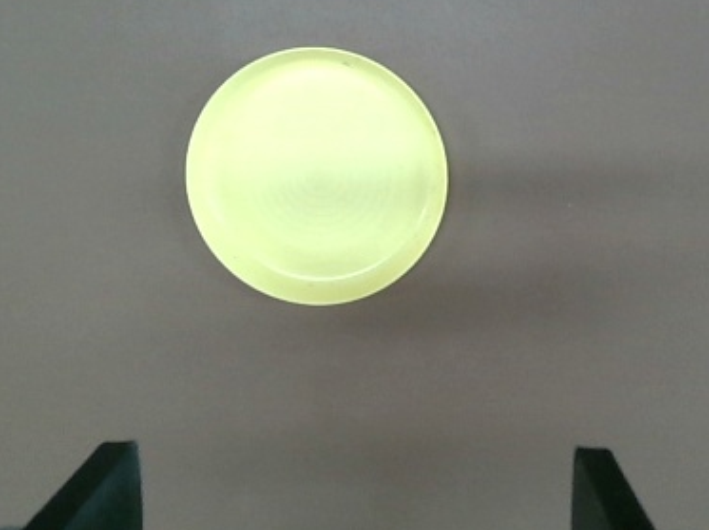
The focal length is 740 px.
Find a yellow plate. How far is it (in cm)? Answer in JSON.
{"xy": [316, 152], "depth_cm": 53.7}
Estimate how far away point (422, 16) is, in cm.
52.2
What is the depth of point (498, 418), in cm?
57.5
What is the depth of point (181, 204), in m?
0.546
